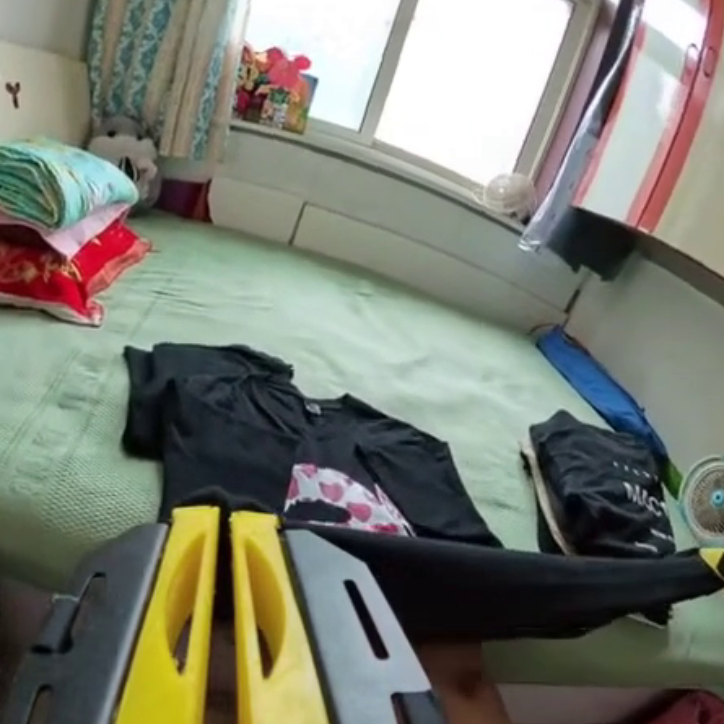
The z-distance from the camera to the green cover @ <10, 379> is 74.1 cm.
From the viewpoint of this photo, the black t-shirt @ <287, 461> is 84.3 cm away.
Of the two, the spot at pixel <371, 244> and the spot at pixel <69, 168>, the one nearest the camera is the spot at pixel <69, 168>.
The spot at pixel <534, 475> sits 114.7 cm from the camera.
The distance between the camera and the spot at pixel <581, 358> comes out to 249.6 cm.
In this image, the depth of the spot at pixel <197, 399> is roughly 85.5 cm.
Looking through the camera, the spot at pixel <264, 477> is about 78.7 cm away.
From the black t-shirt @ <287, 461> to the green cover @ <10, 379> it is 58.4 cm.
